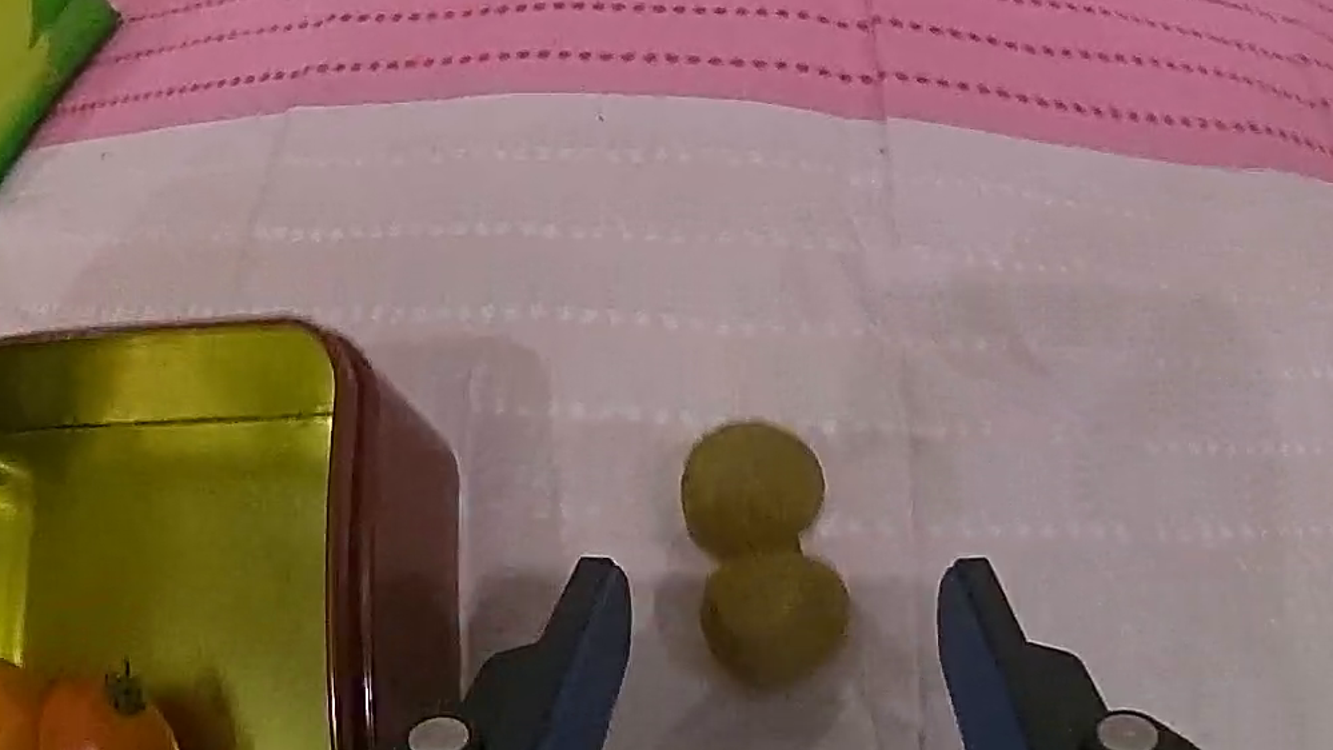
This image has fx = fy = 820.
Trimming the image upward from its lower edge, which of the tomato near x=130, y=741 or the brown round fruit near x=775, y=614 is the last to be trimmed off?
A: the tomato B: the brown round fruit
B
Were the gold tray near x=219, y=506 exchanged with an item placed at the very middle of the picture, in which direction, right or left, would the item be carried?
A: left B: right
A
Of the two upright gridlines in a rule-of-thirds overlay, which one, left or right, is more distant from the gold tray near x=219, y=506?
A: right B: left
A
Would turning the camera right swing it away from or toward the tomato near x=130, y=741?
A: away from B: toward
A
If the goal is to get the tomato near x=130, y=741 nearer the photo's vertical midline, should I tap its left or right side?
A: right B: left
B
